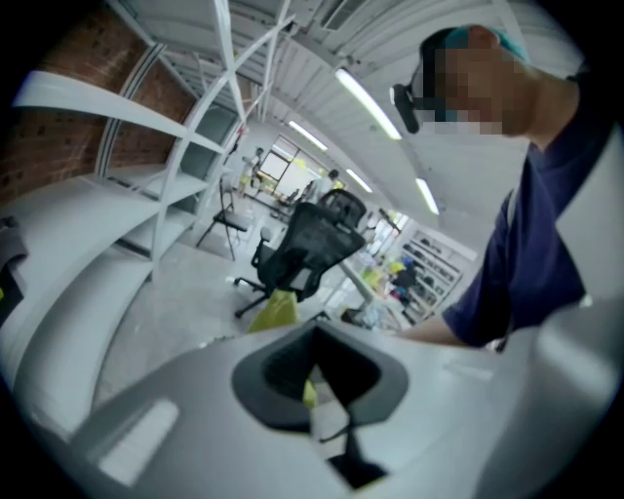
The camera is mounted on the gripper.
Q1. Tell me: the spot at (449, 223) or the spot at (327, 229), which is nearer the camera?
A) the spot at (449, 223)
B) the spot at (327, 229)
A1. B)

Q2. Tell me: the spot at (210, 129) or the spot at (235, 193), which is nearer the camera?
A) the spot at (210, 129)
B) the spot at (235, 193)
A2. A)

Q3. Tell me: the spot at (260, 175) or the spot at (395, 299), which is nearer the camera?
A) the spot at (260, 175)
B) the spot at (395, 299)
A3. B)

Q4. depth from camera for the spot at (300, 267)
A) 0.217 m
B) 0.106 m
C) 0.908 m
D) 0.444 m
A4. C)

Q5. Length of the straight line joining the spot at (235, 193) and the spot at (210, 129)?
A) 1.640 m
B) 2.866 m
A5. B)

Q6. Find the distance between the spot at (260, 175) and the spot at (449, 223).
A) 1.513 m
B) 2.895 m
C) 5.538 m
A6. C)

